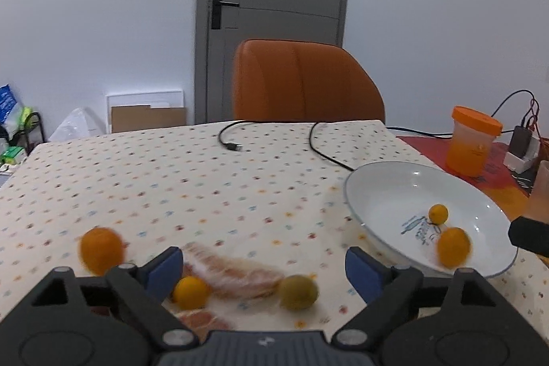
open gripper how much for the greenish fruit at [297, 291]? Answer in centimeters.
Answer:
I'd say 2.9 cm.
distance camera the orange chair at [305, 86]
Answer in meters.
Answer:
Somewhere near 0.739 m.
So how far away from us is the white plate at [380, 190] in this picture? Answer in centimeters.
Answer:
Roughly 33.2 cm.
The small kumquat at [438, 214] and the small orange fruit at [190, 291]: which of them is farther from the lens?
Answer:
The small kumquat lies farther out.
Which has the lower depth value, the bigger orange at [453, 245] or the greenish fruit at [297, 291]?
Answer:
That's the greenish fruit.
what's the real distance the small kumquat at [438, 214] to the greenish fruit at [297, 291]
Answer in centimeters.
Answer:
My estimate is 19.6 cm.
